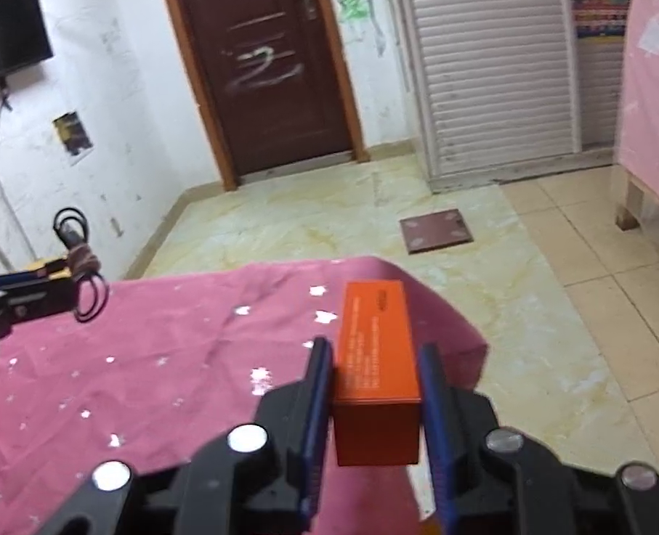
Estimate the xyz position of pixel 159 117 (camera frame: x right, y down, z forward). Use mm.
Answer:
(-1040, -888, 2455)

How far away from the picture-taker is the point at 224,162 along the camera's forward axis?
8.539 ft

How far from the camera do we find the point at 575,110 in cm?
172.7

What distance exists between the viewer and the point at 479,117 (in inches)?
70.96

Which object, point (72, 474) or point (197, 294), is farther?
point (197, 294)

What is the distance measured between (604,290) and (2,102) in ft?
7.217

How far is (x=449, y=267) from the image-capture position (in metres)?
1.549

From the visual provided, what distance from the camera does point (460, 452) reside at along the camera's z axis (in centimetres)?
7.6

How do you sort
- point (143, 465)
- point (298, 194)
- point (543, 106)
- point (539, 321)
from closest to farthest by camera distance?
point (143, 465), point (539, 321), point (543, 106), point (298, 194)

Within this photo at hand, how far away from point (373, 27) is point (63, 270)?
233.3 cm

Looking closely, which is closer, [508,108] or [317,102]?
[508,108]

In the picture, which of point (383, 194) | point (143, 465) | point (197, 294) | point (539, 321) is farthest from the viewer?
point (383, 194)

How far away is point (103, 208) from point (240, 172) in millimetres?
1019

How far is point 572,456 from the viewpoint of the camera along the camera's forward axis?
84.4 cm

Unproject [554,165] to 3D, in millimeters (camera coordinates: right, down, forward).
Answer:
(1051, -482, 1882)

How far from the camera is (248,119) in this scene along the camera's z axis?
2520mm

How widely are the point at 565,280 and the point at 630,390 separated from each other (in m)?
0.485

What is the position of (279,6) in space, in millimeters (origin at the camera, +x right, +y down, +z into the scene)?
(-306, -1424, 2156)

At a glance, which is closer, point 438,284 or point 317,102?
point 438,284

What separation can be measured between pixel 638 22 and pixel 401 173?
144.7 cm

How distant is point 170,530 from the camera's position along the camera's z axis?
0.068 m

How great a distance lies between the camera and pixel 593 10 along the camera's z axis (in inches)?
58.73

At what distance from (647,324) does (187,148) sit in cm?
251.8
